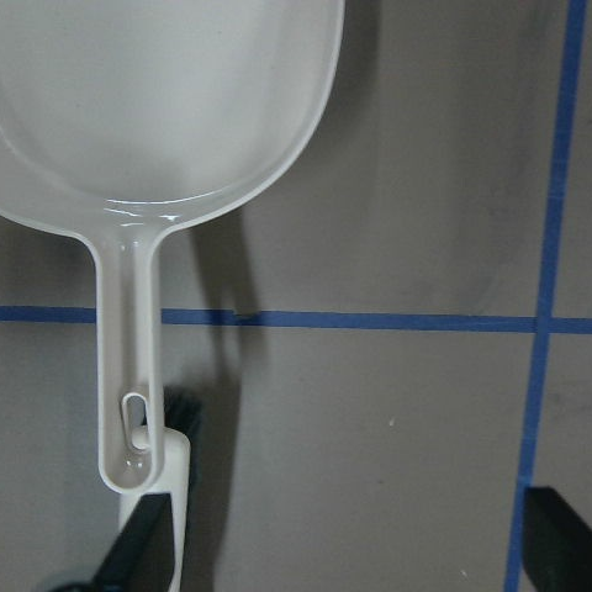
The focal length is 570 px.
How should I move, left or right, to get my gripper in line with the handle near <126, 268>?
(A) left
(B) right

(A)

Does the TCP fall short of the handle near <126, 268> after 3 in along its heading?
(A) No
(B) Yes

(B)

What up/down adjustment of the end effector, in its own frame, centers it on the handle near <126, 268>?
(A) down: 2.3 in
(B) up: 2.3 in

(B)

